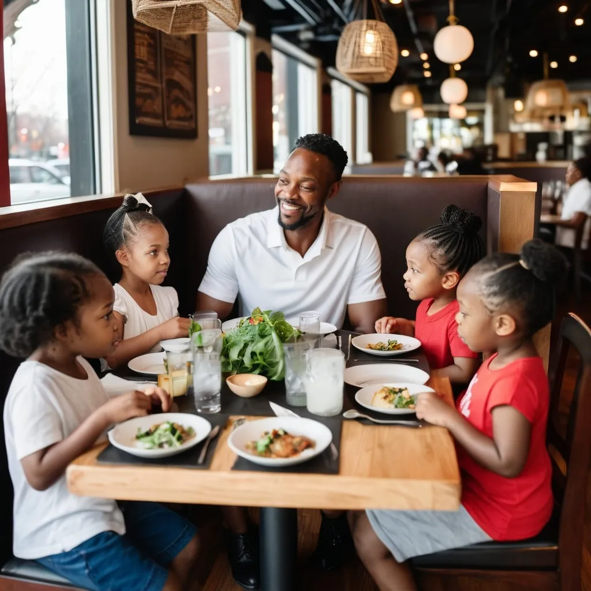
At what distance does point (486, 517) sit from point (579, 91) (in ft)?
54.8

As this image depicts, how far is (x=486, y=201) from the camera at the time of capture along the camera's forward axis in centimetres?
315

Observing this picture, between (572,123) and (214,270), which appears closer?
(214,270)

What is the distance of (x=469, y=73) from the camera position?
14.3m

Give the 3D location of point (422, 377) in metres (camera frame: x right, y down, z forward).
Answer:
(0.32, 0.21, 1.69)

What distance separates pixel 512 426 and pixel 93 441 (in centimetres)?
83

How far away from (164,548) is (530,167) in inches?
349

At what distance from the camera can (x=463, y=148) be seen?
14914 mm

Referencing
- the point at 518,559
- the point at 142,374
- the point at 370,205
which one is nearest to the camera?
the point at 518,559

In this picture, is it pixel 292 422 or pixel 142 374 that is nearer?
pixel 292 422

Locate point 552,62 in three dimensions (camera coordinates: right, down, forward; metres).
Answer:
(4.90, -4.45, 12.70)

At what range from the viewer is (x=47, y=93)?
129 inches

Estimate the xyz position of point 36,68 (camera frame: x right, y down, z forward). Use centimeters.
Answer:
(-121, -106, 312)

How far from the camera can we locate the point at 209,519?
8.00 feet

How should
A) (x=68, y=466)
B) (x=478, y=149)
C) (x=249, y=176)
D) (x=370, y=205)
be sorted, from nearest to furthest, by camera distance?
(x=68, y=466) < (x=370, y=205) < (x=249, y=176) < (x=478, y=149)

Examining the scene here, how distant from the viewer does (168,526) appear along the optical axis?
1.58 metres

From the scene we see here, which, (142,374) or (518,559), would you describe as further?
(142,374)

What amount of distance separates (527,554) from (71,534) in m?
0.98

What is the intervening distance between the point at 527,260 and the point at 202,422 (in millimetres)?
772

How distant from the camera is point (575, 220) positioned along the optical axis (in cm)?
632

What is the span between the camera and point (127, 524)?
1.58 meters

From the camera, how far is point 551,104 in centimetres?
959

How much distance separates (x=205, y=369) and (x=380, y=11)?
3892 mm
